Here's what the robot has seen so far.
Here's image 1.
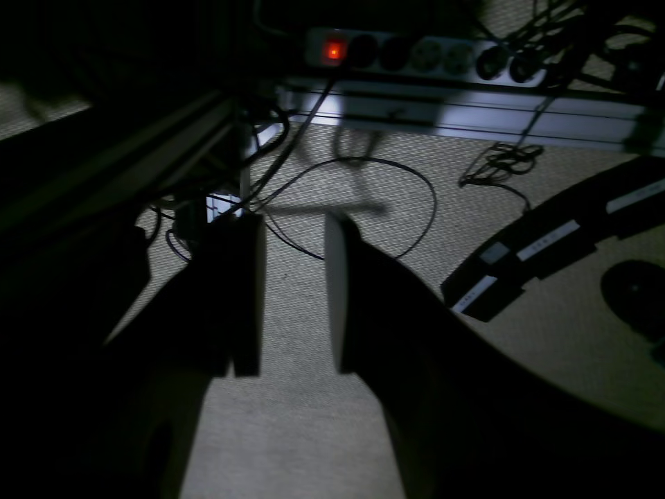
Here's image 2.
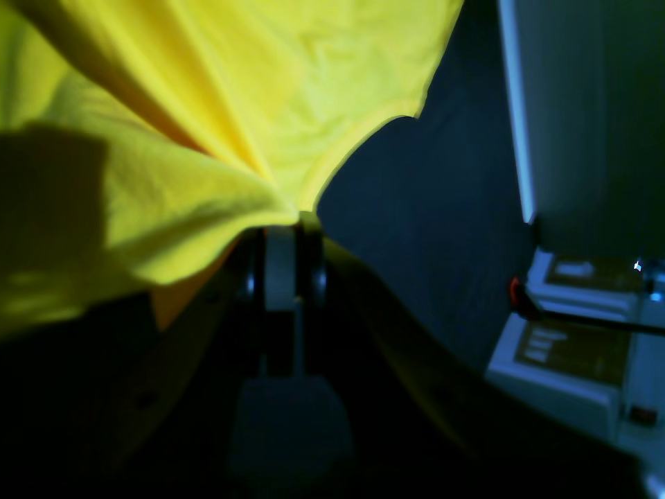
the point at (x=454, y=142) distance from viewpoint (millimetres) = 475
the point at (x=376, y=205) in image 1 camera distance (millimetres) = 733
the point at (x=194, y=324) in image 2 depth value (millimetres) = 70
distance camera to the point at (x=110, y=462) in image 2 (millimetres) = 43
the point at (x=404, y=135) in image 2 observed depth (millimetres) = 384
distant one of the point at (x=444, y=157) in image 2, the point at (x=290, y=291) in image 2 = point at (x=444, y=157) in image 2
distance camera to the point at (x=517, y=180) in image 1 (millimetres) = 710
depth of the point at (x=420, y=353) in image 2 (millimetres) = 67
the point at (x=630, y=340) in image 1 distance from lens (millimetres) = 872
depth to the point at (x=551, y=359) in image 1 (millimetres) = 904
